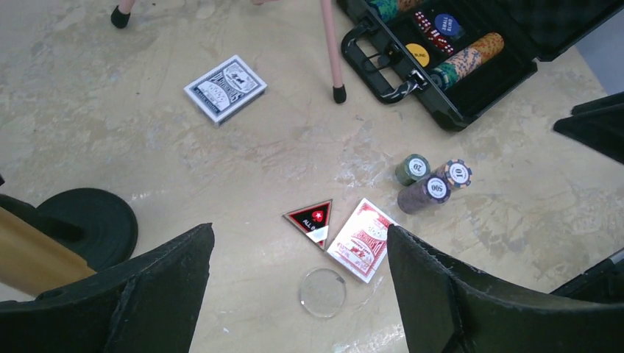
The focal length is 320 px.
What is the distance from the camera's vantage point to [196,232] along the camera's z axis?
12.7 cm

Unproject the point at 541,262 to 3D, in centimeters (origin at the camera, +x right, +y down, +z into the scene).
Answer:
(34.3, 12.8, 47.8)

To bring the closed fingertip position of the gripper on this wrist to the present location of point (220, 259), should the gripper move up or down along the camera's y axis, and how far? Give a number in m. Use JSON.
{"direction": "down", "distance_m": 0.071}

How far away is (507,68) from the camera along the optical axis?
0.564 meters

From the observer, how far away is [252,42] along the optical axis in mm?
479

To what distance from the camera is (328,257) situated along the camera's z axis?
1.334ft

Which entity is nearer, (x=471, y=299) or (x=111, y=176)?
(x=471, y=299)

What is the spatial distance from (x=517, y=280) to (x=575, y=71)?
0.466 metres

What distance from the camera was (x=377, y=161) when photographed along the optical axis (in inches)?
18.34

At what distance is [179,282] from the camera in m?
0.107

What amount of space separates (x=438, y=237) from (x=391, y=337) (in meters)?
0.151

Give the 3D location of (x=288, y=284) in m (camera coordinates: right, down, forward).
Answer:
(-0.035, 0.129, 0.385)

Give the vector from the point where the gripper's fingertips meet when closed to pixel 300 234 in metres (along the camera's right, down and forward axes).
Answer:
(-0.013, 0.046, 0.259)

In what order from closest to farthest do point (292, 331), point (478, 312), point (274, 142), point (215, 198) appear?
point (478, 312), point (292, 331), point (215, 198), point (274, 142)

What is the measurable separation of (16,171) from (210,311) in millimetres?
272

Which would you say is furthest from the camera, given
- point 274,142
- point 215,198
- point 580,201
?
point 580,201

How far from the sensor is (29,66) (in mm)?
394

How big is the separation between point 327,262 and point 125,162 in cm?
27.9

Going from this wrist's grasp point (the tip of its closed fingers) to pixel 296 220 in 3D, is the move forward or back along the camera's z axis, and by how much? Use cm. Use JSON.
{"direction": "forward", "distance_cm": 25.7}

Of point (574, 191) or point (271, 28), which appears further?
point (574, 191)

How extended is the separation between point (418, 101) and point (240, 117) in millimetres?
286

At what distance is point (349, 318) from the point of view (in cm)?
38.9

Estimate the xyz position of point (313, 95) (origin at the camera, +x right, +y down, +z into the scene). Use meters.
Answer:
(-0.005, -0.125, 0.475)

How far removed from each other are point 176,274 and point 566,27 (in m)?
0.668

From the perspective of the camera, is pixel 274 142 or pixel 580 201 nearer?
pixel 274 142

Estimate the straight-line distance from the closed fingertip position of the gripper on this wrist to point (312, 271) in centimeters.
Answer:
26.2

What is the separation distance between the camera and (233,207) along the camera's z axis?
15.69 inches
